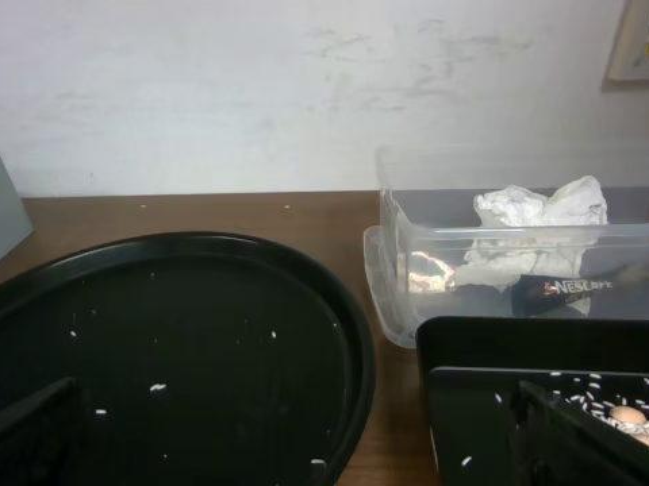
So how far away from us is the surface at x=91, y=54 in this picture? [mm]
534 mm
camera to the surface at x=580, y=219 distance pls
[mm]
441 mm
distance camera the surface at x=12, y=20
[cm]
51.5 cm
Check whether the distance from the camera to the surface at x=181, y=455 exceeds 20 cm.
yes
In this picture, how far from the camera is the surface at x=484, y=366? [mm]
322 mm
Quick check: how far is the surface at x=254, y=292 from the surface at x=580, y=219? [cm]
32.3 cm
